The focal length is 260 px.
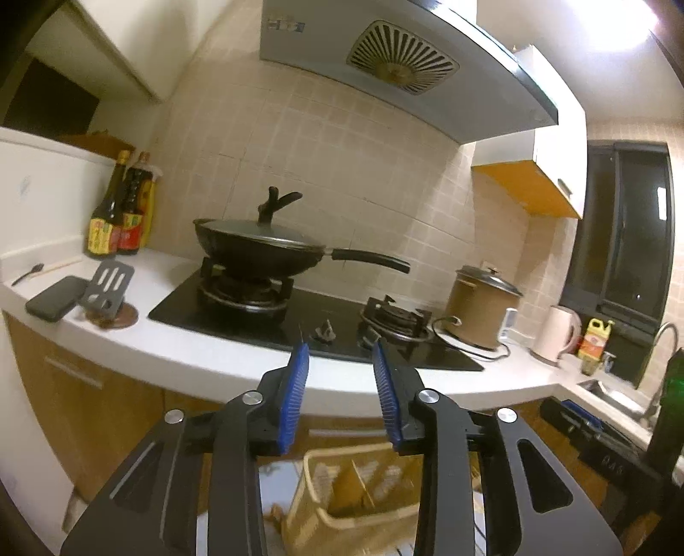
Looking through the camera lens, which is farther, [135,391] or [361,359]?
[361,359]

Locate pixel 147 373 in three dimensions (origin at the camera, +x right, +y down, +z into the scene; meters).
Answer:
(-0.254, 0.117, 0.261)

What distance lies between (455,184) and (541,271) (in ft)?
2.154

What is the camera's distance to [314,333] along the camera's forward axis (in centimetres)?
49.1

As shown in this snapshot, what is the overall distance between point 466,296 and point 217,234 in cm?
75.1

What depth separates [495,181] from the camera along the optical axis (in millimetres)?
1016

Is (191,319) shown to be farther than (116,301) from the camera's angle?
Yes

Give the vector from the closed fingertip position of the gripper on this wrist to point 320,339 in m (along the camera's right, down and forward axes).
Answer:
(-0.037, 0.067, 0.338)

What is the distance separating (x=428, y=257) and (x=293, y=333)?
731 mm

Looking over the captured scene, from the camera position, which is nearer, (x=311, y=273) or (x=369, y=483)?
(x=369, y=483)

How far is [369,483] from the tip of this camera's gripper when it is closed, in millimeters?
202

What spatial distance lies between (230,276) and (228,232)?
145mm

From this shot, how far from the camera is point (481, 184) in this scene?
1.020 metres

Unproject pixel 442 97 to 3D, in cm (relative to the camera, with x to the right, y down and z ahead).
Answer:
(34.3, -63.5, 68.5)

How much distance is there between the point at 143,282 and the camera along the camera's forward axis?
442 mm

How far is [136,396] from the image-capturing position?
10.75 inches

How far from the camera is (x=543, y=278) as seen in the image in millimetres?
1050

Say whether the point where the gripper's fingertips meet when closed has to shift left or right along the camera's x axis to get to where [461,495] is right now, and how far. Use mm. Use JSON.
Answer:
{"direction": "right", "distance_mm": 28}

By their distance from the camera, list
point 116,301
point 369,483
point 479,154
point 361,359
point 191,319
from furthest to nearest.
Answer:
point 479,154
point 361,359
point 191,319
point 116,301
point 369,483

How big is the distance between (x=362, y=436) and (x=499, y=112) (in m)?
0.968

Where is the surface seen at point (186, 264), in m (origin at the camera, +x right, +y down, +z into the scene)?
(-0.461, -0.056, 0.686)

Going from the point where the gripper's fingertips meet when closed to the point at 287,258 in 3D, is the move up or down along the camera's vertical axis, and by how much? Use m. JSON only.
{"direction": "up", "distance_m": 0.084}

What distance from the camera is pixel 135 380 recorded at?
0.872 ft

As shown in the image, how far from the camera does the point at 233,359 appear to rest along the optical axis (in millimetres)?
329

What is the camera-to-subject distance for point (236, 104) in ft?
2.241

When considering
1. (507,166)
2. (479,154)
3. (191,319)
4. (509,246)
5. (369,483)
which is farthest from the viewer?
(509,246)

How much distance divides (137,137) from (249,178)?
461mm
